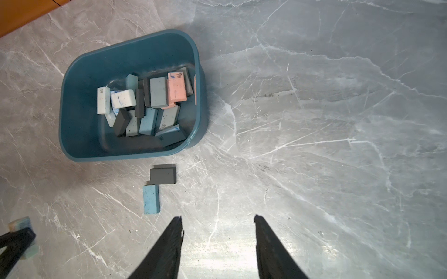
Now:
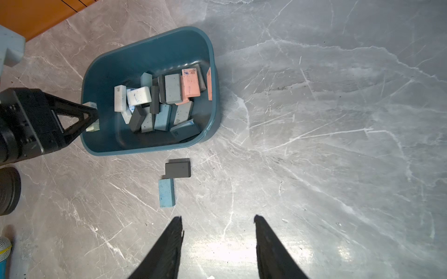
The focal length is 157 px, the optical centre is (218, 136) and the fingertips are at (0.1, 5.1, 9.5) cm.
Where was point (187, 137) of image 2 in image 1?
[172, 142]
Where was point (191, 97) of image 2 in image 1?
[177, 102]
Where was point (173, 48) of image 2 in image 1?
[158, 50]
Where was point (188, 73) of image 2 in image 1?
[174, 77]
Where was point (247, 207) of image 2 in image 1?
[232, 215]
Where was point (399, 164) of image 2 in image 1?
[380, 174]
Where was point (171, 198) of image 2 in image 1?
[156, 204]
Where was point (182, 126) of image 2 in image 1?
[168, 131]
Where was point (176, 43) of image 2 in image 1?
[161, 46]
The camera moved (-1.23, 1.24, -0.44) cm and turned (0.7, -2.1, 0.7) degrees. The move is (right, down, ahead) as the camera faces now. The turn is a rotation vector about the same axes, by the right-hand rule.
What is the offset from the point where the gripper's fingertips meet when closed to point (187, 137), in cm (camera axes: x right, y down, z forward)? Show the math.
Match in image 1: (172, 142)
Lens distortion: small
Without the rotation = (172, 142) rotated by (-0.7, 2.1, -0.7) degrees = (178, 144)
Disparity in x = 178 - 187 = -9 px, too small to triangulate
Estimated depth: about 26.6 cm
Right of the camera = (x - centre x) * depth / focal length = (187 - 218) * 26.6 / 157 = -5.3 cm
Down from the camera = (y - centre y) * depth / focal length = (137 - 136) * 26.6 / 157 = 0.2 cm
Offset = (right, down, depth) - fingertips = (-5.3, 0.2, 26.6) - (0.1, 5.1, 9.5) = (-5.4, -4.9, 17.1) cm
Would the fingertips close on that exact spot? no
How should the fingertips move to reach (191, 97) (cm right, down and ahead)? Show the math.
Match in image 1: (177, 102)
Lens distortion: small
Without the rotation = (177, 102) rotated by (-0.7, 2.1, -0.7) degrees = (183, 105)
Disparity in x = 183 - 191 = -8 px, too small to triangulate
Estimated depth: about 28.2 cm
Right of the camera: about -5.0 cm
Down from the camera: about -6.5 cm
Offset = (right, down, depth) - fingertips = (-5.0, -6.5, 28.2) - (0.1, 5.1, 9.5) = (-5.1, -11.6, 18.7) cm
Would the fingertips close on that exact spot? no
